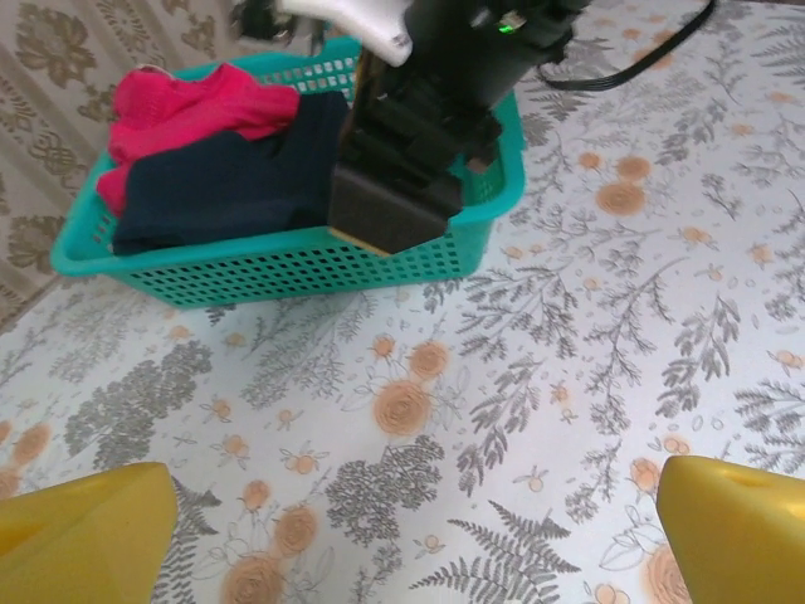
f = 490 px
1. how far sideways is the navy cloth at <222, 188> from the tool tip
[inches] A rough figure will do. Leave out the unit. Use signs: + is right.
-5
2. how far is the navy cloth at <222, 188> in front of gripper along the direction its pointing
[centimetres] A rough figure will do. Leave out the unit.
27
